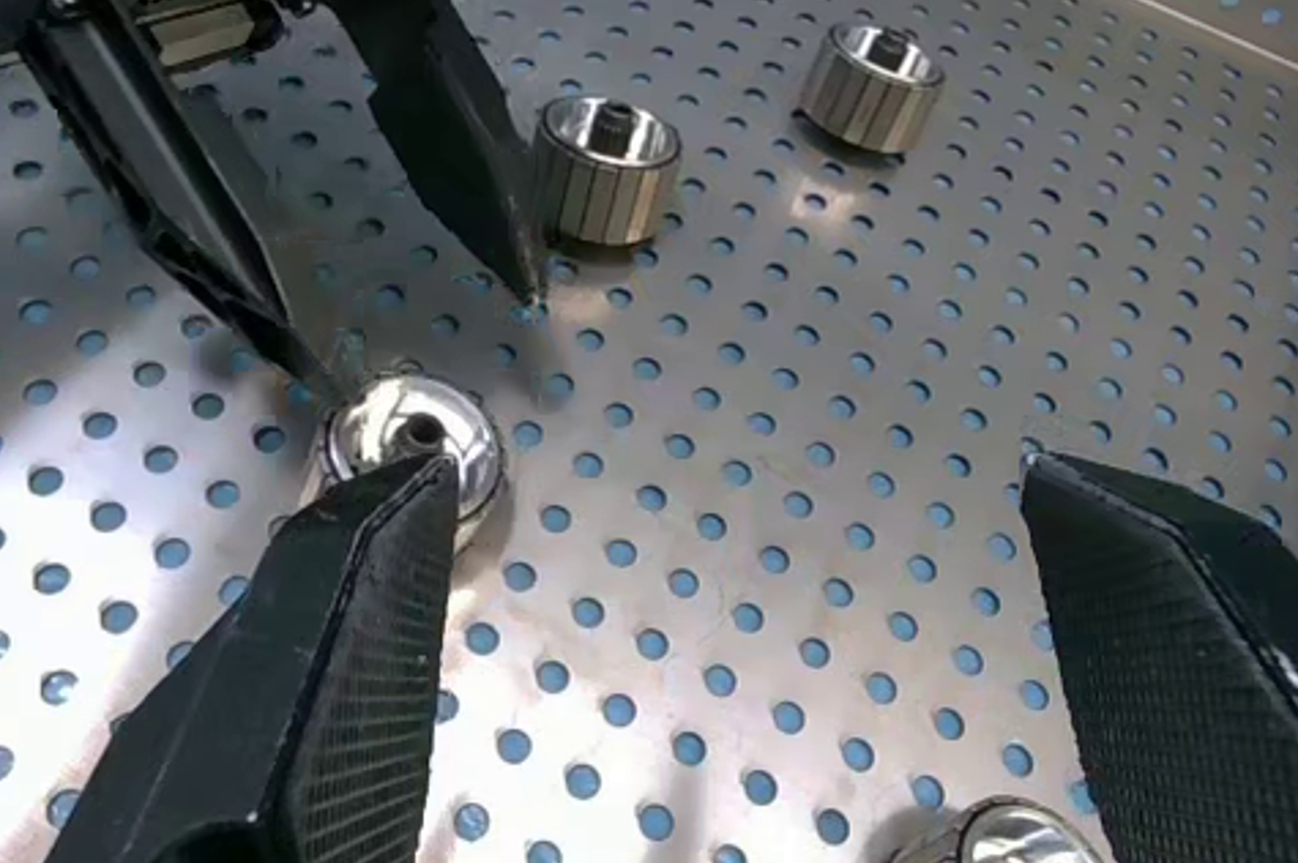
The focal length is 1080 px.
Query: Can I get the width of the short silver-grey metal roller at (873,91) in inches?
Result: Roughly 1.3 inches.
Query: Depth of the short silver-grey metal roller at (873,91) from the viewer in inches?
Result: It's 11.1 inches away.
